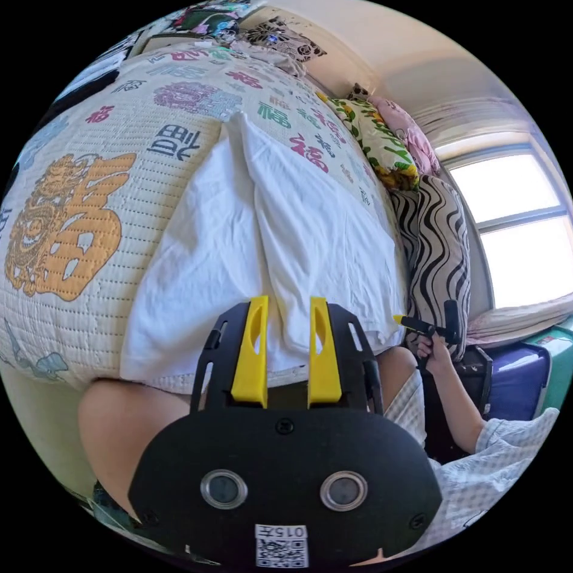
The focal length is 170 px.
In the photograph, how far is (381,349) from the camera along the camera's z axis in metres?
0.44

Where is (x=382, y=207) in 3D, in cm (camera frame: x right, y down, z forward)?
(47.1, -39.6, 70.8)

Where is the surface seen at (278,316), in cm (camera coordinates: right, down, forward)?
(-0.9, 3.6, 19.8)

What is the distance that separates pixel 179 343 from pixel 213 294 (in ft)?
0.18

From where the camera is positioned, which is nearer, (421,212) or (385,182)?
(421,212)

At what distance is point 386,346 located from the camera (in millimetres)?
427

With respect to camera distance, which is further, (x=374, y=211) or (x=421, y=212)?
(x=421, y=212)

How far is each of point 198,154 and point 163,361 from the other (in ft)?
0.81

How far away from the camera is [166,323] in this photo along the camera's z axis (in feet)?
0.38

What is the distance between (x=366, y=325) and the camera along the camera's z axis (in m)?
0.32

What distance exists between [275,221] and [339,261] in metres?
0.15

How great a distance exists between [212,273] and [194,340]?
0.06 m

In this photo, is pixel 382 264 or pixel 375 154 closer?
pixel 382 264

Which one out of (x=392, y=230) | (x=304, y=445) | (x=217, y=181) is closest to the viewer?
(x=304, y=445)

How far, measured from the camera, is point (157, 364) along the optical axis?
10.7 cm

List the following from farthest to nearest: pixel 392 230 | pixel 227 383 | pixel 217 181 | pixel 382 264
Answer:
1. pixel 392 230
2. pixel 382 264
3. pixel 217 181
4. pixel 227 383

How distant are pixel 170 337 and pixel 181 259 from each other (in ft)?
0.22

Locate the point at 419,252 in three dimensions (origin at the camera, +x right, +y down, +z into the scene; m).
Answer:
(0.674, -0.179, 0.692)

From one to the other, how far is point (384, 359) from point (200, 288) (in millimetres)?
537

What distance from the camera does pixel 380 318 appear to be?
15.14 inches

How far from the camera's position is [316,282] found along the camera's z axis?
24.8cm

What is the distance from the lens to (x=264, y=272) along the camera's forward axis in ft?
0.65

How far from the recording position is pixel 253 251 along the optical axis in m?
0.19
